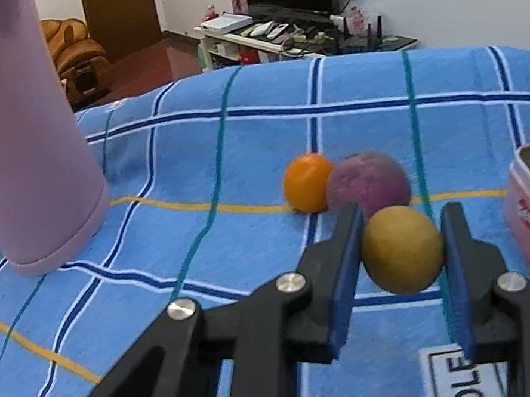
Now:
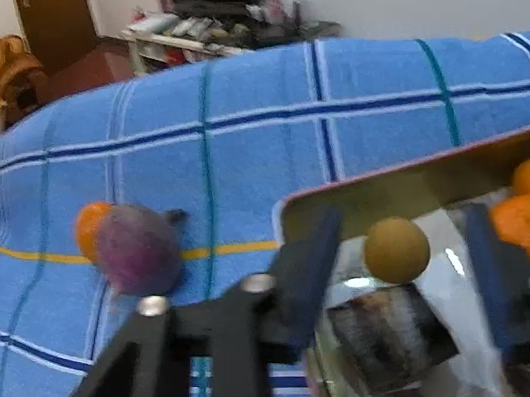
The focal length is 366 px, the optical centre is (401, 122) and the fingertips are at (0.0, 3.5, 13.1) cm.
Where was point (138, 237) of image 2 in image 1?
[394, 175]
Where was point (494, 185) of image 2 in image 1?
out of view
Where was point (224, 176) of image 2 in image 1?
[431, 141]
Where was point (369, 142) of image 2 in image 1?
out of view
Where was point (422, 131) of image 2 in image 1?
out of view
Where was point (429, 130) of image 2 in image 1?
out of view
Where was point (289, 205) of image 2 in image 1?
[526, 152]
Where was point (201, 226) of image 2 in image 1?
[412, 180]
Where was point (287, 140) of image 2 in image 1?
[485, 117]
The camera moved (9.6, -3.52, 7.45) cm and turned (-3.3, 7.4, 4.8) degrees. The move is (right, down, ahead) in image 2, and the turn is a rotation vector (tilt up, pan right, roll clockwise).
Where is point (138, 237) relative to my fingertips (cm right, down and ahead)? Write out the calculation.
Same point in image 1: (394, 175)
Lens distortion: too large to triangulate
Depth ≈ 13.7 cm
Right of the camera ≈ -12.8 cm
Down from the camera ≈ 5.6 cm
Offset = (right, down, depth) - fingertips = (-12.8, 5.6, 13.7) - (0.0, 3.5, 13.1) = (-12.8, 2.1, 0.6) cm
Between the fingers? no
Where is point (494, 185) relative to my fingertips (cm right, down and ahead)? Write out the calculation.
Same point in image 1: out of view, so can't triangulate
Depth ≈ 20.6 cm
Right of the camera ≈ 5.4 cm
Down from the camera ≈ 3.7 cm
Offset = (right, down, depth) - fingertips = (5.4, 3.7, 20.6) - (0.0, 3.5, 13.1) = (5.4, 0.2, 7.5) cm
Between the fingers? no
